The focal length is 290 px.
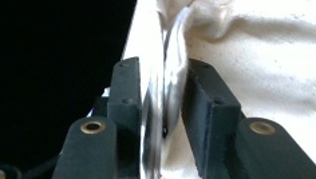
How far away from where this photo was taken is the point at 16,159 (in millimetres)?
1241

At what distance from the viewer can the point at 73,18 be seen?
1140 mm

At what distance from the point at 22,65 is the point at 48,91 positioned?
0.16m

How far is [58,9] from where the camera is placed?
3.604 ft

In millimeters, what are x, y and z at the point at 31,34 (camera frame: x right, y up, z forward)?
(-489, 214, 1075)

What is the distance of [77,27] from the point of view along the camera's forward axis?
3.816 ft

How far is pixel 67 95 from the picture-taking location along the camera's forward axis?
49.11 inches

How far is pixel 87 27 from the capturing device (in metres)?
1.19

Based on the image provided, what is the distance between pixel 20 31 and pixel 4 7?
10.3cm

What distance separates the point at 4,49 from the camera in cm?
104.3

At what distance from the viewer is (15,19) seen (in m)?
1.03

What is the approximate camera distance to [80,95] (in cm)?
128.8

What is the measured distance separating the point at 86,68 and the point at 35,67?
0.22 meters

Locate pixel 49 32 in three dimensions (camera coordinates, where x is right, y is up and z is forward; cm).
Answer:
(-42.8, 22.5, 111.0)

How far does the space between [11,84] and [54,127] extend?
27.6cm

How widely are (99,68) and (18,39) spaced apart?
1.215 ft

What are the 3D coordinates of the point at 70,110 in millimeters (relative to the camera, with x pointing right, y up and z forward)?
(-392, -91, 1284)
